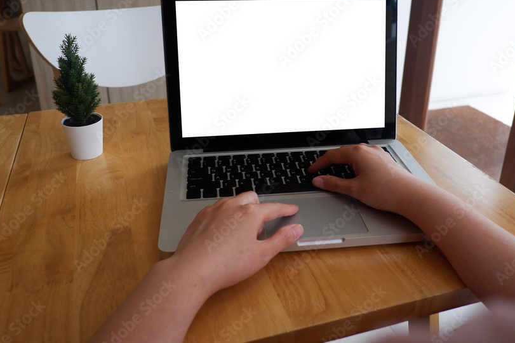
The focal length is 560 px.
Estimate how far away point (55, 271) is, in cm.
57.4
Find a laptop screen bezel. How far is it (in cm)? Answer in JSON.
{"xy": [275, 136], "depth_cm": 77.6}
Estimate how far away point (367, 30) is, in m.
0.764
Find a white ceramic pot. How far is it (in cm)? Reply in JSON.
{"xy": [85, 139], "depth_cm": 77.7}
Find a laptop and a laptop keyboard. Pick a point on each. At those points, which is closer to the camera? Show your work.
Laptop: at (280, 104), depth: about 77.5 cm
Laptop keyboard: at (256, 173), depth: about 70.5 cm
Depths: 70.5 < 77.5
Closer: laptop keyboard
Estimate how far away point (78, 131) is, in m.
0.767
